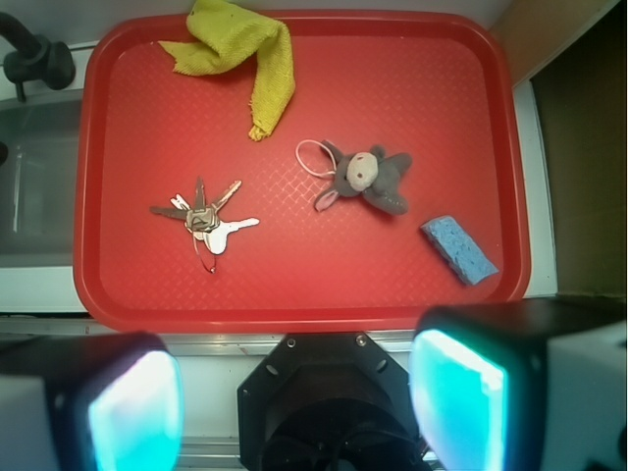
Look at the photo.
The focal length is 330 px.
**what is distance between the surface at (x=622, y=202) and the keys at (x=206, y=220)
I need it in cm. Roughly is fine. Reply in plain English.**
I'd say 35 cm.

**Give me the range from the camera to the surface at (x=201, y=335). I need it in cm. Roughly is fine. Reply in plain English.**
About 28 cm from the camera.

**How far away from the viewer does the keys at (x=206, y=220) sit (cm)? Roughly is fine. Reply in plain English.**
Estimated at 28 cm.

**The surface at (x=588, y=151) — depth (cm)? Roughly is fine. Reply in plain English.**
Approximately 26 cm.

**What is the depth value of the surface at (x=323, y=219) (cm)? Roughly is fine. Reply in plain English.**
Roughly 29 cm.

